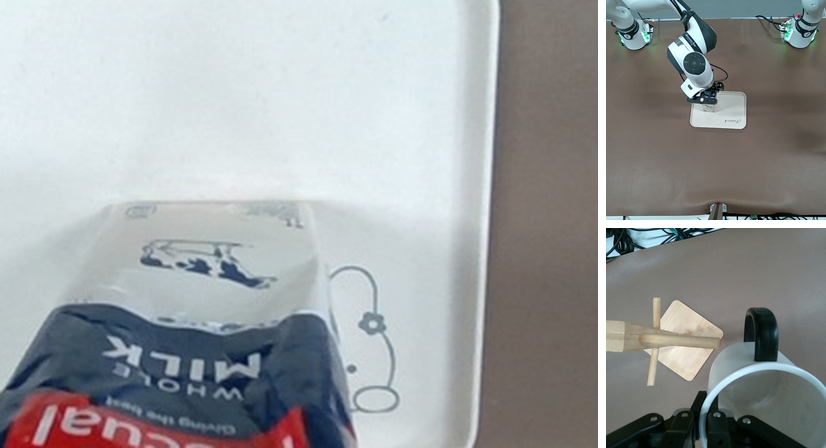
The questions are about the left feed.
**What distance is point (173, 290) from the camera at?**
203mm

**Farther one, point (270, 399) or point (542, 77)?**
point (542, 77)

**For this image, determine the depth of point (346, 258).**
306mm

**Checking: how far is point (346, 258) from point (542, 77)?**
94mm

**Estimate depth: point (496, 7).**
289mm

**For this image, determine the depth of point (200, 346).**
171mm

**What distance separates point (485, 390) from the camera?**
327mm

